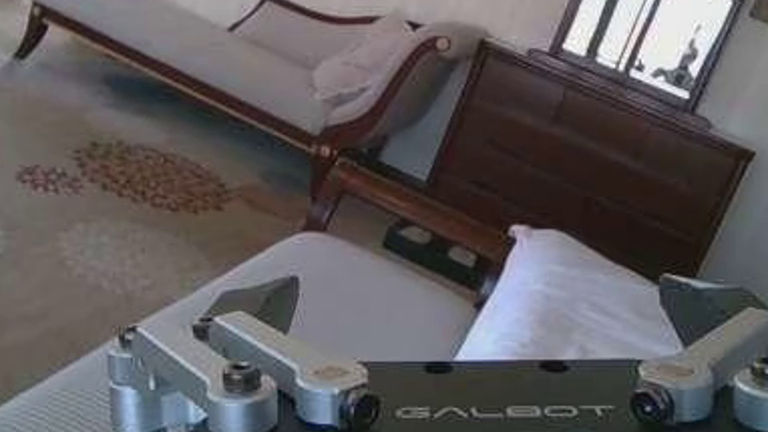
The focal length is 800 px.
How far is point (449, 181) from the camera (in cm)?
335.6
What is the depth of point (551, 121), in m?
3.233
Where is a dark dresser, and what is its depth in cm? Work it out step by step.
Pixel: (551, 145)
Opposite edges: (455, 112), (718, 222)
Size in the image = √((718 − 455)² + (222 − 112)²) = 285 px
True size ≈ 113.8 cm
Distance from the camera = focal length × true size ÷ size in the image = 800 × 113.8 ÷ 285 = 319.4 cm
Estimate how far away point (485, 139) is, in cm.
330.1
